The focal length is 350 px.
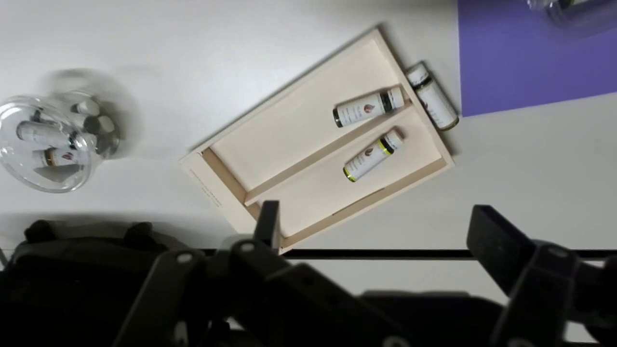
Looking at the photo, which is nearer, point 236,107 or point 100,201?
point 236,107

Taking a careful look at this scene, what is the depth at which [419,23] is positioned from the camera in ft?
1.220

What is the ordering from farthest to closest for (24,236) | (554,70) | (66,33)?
1. (24,236)
2. (66,33)
3. (554,70)

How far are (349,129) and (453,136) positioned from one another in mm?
123

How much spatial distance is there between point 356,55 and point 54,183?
41.2 cm

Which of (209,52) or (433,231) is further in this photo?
(433,231)

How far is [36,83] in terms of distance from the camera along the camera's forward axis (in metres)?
0.453

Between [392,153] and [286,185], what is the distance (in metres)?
0.142

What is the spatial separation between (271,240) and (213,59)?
1.115ft

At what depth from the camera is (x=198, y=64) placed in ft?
1.362

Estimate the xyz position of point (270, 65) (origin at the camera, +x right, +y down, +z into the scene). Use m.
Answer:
(-0.046, -0.126, 0.406)

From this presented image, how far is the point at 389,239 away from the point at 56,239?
20.14 inches

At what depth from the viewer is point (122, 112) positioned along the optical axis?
0.451 meters

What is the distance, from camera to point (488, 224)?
14.4cm

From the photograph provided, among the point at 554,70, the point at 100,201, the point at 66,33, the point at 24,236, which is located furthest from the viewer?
the point at 24,236

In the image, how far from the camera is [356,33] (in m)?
0.382

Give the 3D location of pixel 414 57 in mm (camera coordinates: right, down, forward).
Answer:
(114, -129, 387)

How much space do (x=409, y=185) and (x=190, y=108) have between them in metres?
0.284

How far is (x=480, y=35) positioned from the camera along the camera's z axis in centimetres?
36.9

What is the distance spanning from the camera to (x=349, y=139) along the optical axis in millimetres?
415

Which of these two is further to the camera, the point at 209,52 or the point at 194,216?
the point at 194,216

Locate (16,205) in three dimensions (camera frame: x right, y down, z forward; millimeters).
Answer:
(-448, 46, 539)

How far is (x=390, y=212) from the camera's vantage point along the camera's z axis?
0.473 m
